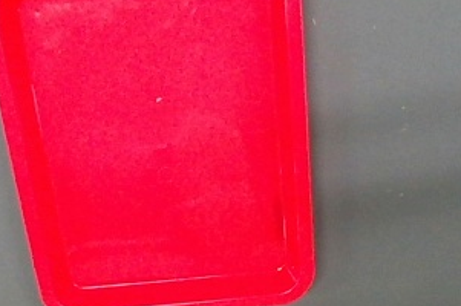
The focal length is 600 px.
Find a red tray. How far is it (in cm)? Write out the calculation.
Location: (149, 71)
Edges: (9, 148), (307, 121)
Span in the image = sqrt((307 - 9)**2 + (148 - 121)**2) = 299 px
True span ~ 27.1 cm
Depth = focal length * true span / span in the image = 600 * 27.1 / 299 = 54.4 cm
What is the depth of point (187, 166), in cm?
56.5
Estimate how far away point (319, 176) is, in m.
0.574
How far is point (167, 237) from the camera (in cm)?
58.9
